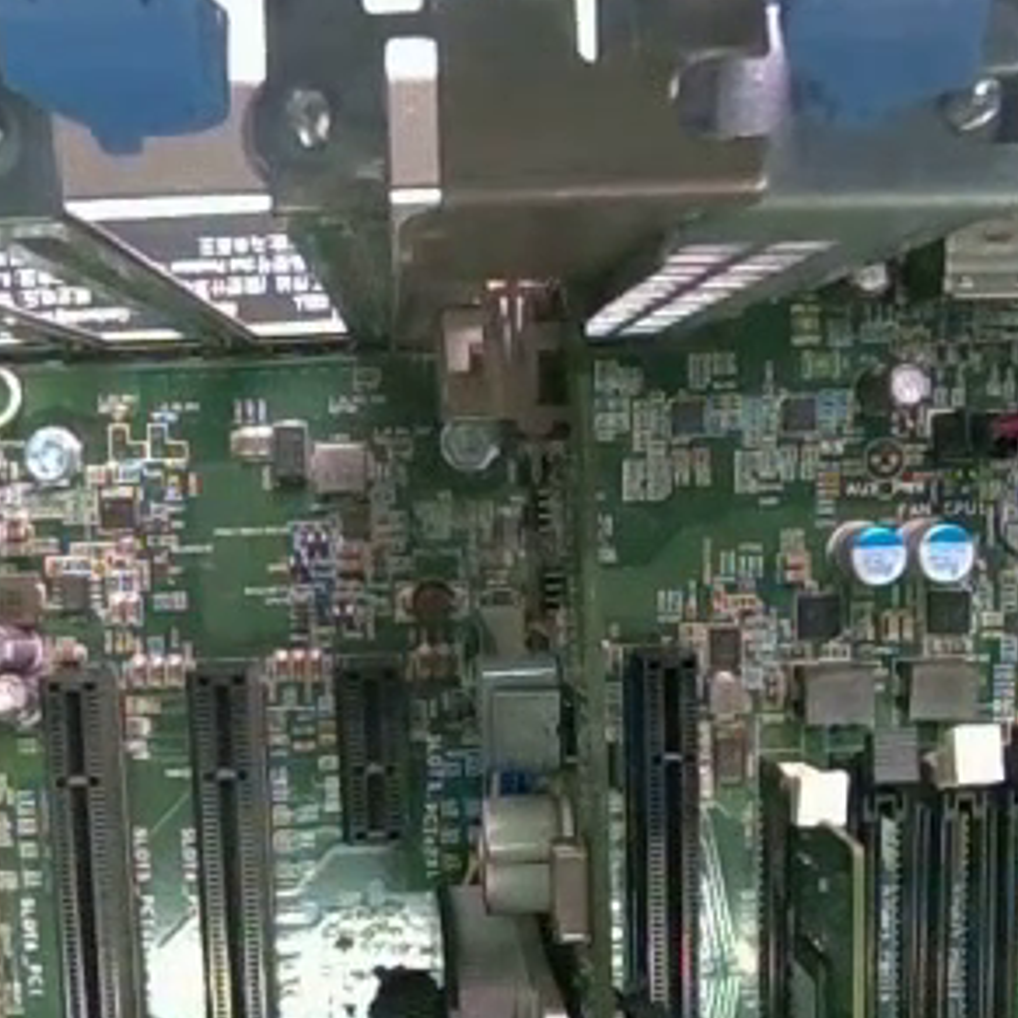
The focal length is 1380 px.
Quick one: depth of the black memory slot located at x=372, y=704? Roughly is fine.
20 cm
